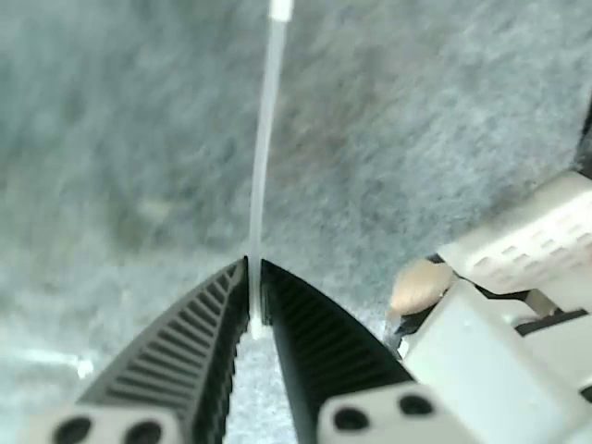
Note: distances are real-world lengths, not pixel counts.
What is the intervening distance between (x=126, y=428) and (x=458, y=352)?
128 millimetres

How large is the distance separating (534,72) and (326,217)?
0.264 feet

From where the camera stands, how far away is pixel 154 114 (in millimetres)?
110

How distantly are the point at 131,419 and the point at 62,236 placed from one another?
71 mm

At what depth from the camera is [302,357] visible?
0.309 feet

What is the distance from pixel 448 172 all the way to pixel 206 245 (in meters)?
0.085

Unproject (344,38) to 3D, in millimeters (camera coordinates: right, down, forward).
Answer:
(13, -50, 113)

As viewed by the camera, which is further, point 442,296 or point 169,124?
point 442,296

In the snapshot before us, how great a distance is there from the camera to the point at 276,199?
0.434 feet

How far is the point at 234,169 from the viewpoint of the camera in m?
0.124

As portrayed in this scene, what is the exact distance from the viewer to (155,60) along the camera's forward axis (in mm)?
104

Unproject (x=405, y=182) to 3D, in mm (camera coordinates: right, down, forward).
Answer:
(38, -14, 142)

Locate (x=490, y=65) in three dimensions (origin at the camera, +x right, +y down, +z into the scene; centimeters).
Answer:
(6.0, -4.8, 12.8)

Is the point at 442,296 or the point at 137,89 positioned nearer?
the point at 137,89

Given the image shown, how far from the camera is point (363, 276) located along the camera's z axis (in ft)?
0.520

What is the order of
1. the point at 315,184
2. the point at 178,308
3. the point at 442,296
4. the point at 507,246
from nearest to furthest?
the point at 178,308, the point at 315,184, the point at 507,246, the point at 442,296

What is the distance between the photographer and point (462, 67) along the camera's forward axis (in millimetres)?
126

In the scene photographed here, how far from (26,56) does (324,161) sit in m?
0.081

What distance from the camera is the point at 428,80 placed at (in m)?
0.125

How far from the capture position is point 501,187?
153 mm

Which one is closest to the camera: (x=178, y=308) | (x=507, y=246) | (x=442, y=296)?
(x=178, y=308)

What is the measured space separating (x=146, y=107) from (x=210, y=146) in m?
0.019

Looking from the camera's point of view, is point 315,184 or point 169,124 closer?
point 169,124
